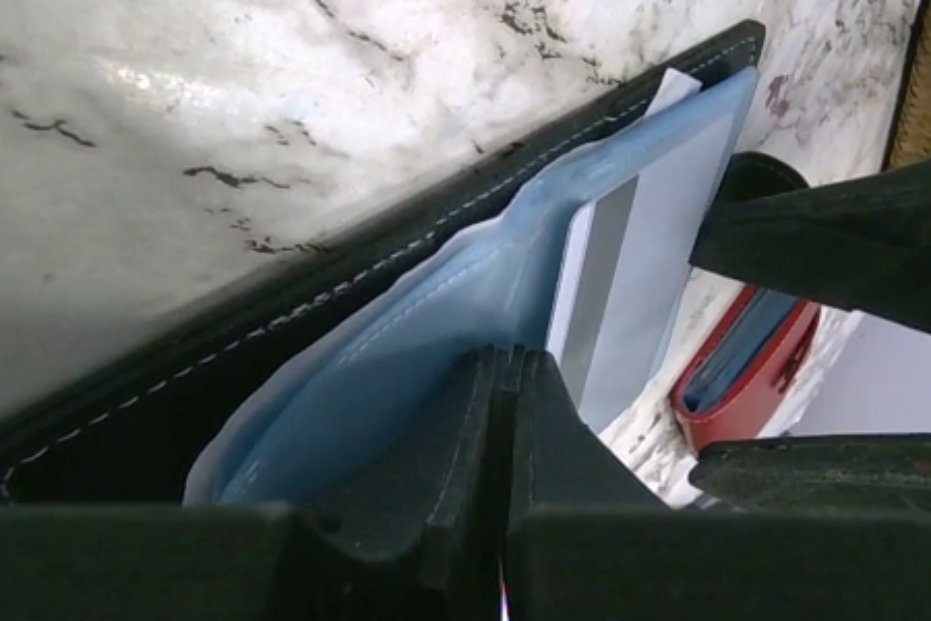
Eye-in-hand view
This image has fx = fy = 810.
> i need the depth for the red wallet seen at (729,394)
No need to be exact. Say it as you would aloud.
twenty-nine centimetres
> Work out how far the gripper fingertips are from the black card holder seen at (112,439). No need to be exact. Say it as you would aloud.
eight centimetres
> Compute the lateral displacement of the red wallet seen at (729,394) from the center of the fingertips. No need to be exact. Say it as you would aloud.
right: seven centimetres
